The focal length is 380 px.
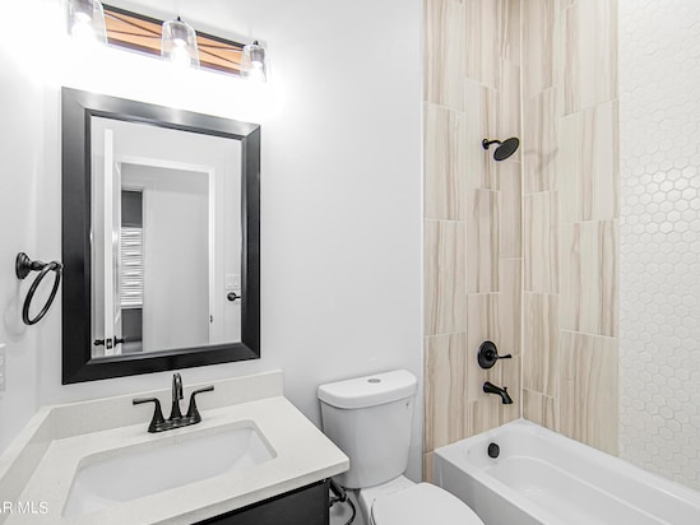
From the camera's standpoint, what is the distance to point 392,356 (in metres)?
1.65

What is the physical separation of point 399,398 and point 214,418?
0.66m

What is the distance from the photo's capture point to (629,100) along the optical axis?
4.99 feet

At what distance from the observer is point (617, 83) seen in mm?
1558

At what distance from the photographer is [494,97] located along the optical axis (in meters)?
1.91

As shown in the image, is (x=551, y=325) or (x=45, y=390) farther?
(x=551, y=325)

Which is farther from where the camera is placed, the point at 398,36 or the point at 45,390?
the point at 398,36

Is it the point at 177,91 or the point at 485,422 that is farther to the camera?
the point at 485,422

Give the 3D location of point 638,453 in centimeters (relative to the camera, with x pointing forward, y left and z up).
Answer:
(152, -119, -79)

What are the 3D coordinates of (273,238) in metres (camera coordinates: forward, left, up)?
(1.40, 0.28, 0.09)

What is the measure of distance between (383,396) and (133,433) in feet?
2.62

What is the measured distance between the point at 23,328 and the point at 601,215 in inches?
81.5

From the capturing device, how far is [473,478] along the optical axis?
5.02 feet

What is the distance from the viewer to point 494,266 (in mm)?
1909

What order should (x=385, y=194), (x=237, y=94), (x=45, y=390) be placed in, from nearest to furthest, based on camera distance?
(x=45, y=390)
(x=237, y=94)
(x=385, y=194)

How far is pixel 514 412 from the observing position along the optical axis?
2001mm

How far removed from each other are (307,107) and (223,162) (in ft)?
1.28

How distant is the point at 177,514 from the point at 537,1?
252 centimetres

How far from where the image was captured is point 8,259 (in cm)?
90

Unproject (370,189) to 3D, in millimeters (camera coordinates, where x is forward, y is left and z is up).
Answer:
(1595, -89, 309)

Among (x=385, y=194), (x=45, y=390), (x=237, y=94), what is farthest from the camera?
(x=385, y=194)

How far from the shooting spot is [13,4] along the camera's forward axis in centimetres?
96

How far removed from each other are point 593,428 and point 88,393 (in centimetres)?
198
